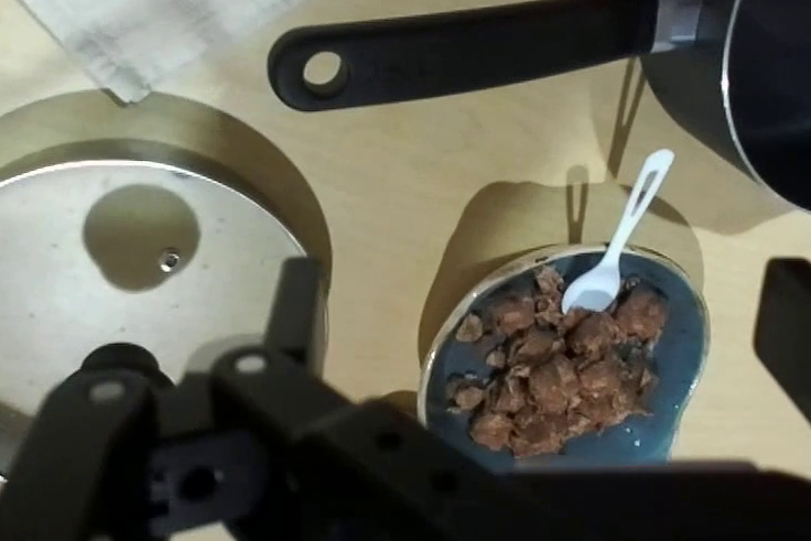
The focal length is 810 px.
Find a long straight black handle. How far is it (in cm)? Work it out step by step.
Pixel: (485, 47)
Opposite edges: (269, 77), (656, 20)
Apparent size = √((656 − 269)² + (77 − 20)²) = 391 px
True size ≈ 16.3 cm
Depth = focal length × true size ÷ apparent size = 810 × 16.3 ÷ 391 = 33.8 cm
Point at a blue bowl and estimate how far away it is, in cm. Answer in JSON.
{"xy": [637, 442], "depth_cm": 50.2}
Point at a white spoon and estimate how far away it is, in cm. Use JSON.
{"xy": [593, 290], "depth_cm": 45.1}
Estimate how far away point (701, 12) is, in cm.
33.5
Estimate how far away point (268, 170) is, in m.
0.402
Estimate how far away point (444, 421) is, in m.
0.479
